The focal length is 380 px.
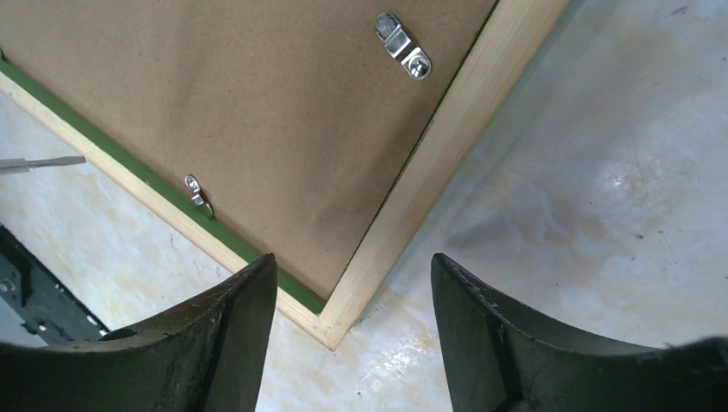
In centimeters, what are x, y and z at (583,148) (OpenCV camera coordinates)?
(7.0, -1.8, 11.9)

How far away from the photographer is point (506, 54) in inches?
4.24

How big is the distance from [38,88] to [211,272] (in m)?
0.147

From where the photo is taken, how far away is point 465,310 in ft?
0.329

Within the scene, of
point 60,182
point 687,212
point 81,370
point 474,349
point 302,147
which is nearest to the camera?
point 81,370

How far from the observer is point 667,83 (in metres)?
0.104

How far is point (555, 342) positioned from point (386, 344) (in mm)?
135

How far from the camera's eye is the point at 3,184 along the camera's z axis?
31.6 cm

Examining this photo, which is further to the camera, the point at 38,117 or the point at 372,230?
the point at 38,117

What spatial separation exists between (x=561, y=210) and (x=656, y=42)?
5.5 cm

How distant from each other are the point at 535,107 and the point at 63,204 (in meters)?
0.331

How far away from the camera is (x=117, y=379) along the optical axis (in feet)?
0.161

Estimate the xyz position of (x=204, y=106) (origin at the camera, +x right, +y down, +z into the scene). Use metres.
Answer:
(-0.072, -0.045, 0.168)

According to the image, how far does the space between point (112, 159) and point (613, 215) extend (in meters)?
0.234

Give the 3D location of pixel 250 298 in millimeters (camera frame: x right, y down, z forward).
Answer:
(-33, 27, 107)

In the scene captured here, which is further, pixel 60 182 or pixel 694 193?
pixel 60 182

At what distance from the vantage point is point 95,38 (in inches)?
7.17

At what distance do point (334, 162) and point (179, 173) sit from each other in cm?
9.4

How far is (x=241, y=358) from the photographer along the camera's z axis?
3.91 inches

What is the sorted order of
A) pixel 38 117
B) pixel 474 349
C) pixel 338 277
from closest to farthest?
pixel 474 349, pixel 338 277, pixel 38 117

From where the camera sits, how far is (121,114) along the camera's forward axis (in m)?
0.196

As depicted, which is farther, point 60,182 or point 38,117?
point 60,182

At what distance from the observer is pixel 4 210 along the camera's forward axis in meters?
0.337
